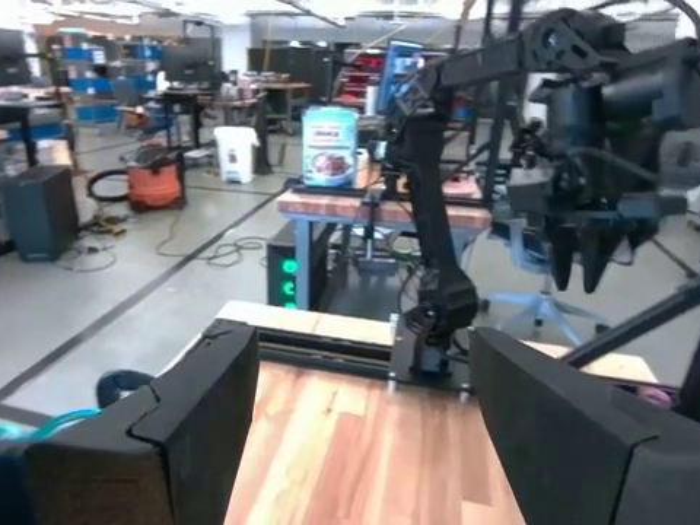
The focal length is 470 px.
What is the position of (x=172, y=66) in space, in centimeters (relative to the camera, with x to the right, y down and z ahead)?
(-196.4, -216.9, 513.1)

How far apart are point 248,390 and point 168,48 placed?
585.3cm

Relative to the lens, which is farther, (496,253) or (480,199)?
(496,253)

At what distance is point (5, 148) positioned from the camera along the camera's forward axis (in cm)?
337.2

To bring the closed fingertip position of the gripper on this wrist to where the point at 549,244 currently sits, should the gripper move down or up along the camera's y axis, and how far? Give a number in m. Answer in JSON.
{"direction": "up", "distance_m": 0.039}

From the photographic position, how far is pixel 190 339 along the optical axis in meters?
2.446

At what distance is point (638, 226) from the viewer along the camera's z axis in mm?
454

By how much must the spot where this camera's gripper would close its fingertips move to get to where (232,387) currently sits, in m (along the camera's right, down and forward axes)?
(-0.026, 0.002, -0.027)

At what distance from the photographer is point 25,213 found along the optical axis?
3.170m

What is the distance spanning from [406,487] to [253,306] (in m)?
0.495

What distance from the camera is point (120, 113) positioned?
17.580 feet

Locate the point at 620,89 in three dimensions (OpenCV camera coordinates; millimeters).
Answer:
(238, -152, 425)

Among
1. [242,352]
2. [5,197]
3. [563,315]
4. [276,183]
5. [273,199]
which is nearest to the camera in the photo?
[242,352]

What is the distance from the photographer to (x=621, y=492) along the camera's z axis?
6.2cm

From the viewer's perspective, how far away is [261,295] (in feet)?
9.770

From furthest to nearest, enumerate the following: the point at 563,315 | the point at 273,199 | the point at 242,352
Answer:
the point at 273,199 > the point at 563,315 > the point at 242,352

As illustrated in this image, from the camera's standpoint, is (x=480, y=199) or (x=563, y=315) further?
(x=563, y=315)

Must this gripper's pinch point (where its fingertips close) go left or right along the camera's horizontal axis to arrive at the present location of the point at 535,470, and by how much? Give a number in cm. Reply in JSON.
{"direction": "right", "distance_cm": 2.7}

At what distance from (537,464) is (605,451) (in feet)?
0.061

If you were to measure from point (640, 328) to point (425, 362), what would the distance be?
0.955 ft

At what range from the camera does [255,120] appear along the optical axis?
579.6 cm

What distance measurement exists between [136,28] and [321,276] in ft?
14.418

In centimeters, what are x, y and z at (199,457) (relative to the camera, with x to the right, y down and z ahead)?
(-2.2, 2.9, 6.8)

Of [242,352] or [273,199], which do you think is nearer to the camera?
[242,352]

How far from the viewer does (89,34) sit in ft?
16.361

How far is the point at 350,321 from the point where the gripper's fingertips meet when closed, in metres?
0.789

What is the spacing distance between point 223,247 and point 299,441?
3271 mm
